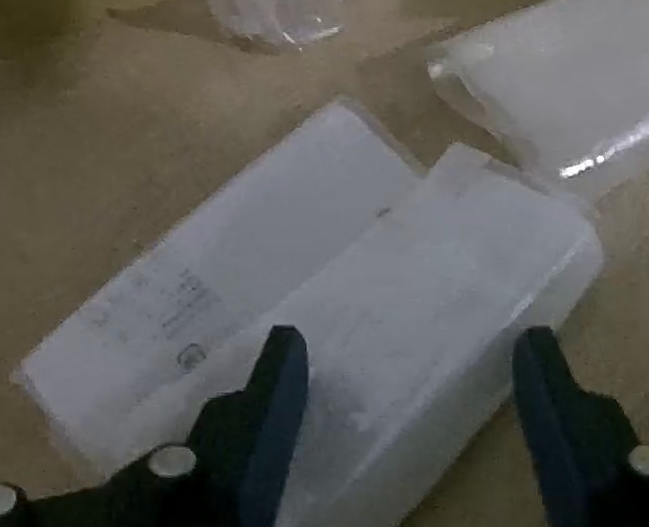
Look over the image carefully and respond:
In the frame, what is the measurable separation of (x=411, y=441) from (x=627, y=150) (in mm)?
98

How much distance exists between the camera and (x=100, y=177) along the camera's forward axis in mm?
186

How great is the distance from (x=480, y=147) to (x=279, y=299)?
0.076m

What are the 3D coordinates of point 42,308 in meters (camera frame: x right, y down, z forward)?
(-0.081, 0.015, 0.163)

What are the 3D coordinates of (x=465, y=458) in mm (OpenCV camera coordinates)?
(29, 43, 126)

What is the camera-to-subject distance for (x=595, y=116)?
0.484ft

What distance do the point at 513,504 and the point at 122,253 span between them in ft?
0.399

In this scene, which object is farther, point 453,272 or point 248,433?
point 453,272

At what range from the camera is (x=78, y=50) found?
8.92 inches

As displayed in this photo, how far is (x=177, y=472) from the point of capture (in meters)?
0.079

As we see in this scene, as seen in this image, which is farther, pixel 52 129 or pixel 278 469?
pixel 52 129

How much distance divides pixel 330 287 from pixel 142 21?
0.529 ft

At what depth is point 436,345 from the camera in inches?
4.76

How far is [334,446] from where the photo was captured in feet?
0.368

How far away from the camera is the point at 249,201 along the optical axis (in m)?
0.154

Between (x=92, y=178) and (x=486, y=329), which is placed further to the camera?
(x=92, y=178)

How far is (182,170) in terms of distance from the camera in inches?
7.20
